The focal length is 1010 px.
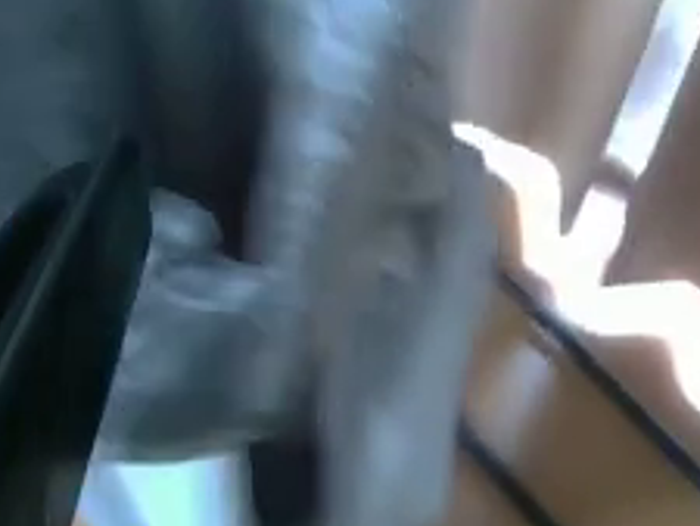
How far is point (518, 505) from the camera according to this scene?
3.563ft

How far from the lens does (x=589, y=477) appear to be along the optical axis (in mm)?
1108

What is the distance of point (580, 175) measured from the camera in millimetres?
1091

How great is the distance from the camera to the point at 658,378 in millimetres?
1161

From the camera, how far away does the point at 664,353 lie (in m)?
1.174

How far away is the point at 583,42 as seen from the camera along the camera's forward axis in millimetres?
952

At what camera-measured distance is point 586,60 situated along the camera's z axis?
969 millimetres
